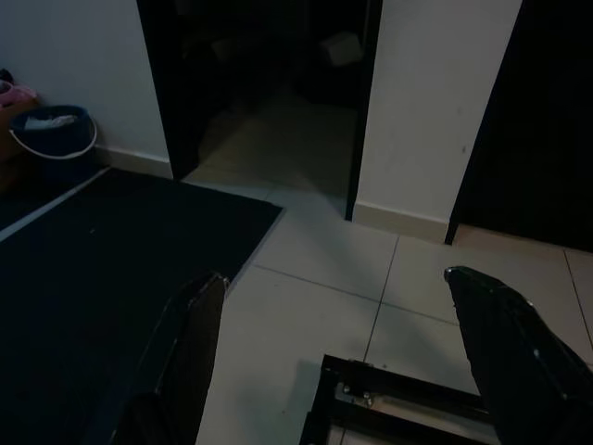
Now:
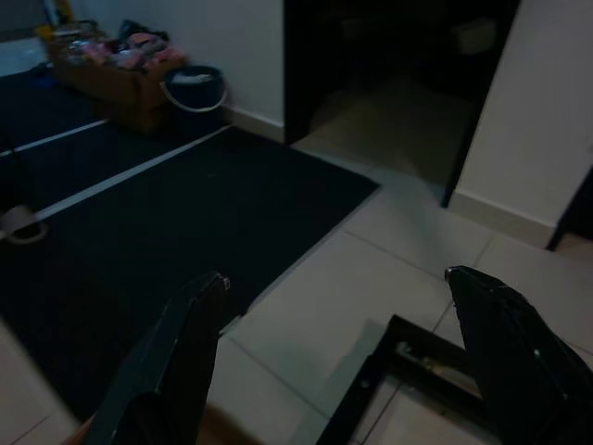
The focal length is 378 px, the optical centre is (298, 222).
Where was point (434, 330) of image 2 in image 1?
[365, 358]
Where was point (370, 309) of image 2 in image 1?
[298, 348]
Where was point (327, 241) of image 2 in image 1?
[239, 282]
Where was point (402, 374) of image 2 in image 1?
[344, 418]
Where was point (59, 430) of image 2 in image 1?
out of view
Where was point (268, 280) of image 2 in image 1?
hidden
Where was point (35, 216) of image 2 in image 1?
out of view
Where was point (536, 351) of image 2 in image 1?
on the gripper
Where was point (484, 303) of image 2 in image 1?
on the gripper
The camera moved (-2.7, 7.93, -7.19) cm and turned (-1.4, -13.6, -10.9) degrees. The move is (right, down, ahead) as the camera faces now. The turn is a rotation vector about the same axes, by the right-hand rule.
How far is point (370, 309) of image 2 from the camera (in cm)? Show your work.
Same point in image 1: (298, 348)
Lens distortion: small
Without the rotation = (298, 348) rotated by (1.4, 13.6, 10.9) degrees = (365, 347)
Parallax in y = 347 − 309 = 38 px
Pixels from centre = 347 − 222 = 125 px
Depth = (focal length × move down − pixels from centre × move ahead) / parallax = (378 × 7.93 − 125 × (-7.19)) / 38 = (2997.54 − (-898.75)) / 38 = 3896.29 / 38 = 102.5 cm
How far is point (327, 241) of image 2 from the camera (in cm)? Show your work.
Same point in image 1: (239, 282)
Lens distortion: small
Without the rotation = (239, 282) rotated by (1.4, 13.6, 10.9) degrees = (320, 268)
Parallax in y = 268 − 241 = 27 px
Pixels from centre = 268 − 222 = 46 px
Depth = (focal length × move down − pixels from centre × move ahead) / parallax = (378 × 7.93 − 46 × (-7.19)) / 27 = (2997.54 − (-330.74)) / 27 = 3328.28 / 27 = 123.3 cm
